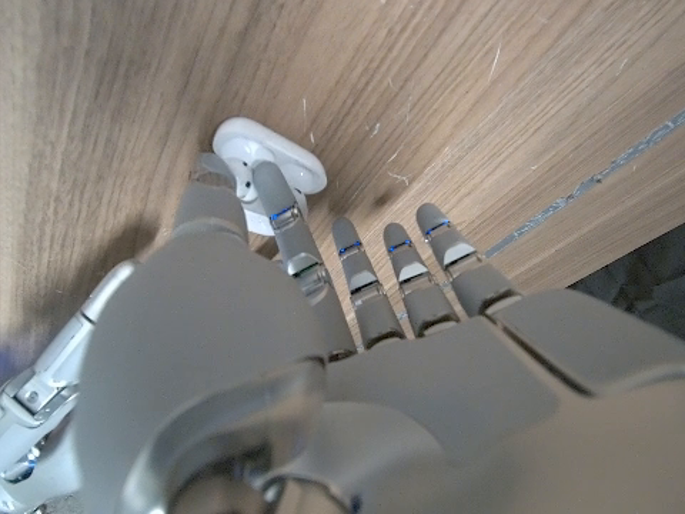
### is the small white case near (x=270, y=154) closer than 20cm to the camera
Yep.

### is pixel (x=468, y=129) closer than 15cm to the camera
Nope.

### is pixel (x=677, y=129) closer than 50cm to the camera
Yep.

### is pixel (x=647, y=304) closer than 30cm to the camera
Nope.

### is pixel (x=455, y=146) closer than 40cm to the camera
Yep.

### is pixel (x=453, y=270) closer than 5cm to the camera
Nope.

